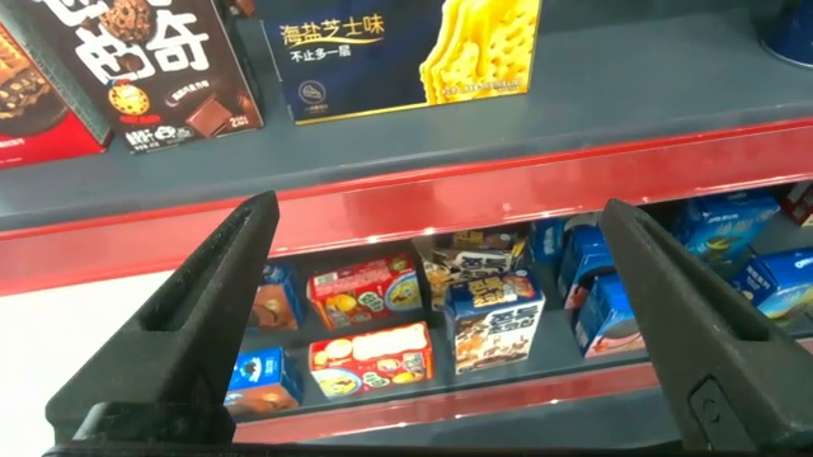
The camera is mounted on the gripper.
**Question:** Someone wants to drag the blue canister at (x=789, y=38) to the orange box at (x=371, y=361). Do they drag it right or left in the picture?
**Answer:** left

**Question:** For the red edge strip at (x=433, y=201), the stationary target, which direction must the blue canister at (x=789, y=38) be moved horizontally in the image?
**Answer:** left

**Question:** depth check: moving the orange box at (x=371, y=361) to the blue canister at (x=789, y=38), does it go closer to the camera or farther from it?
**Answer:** closer

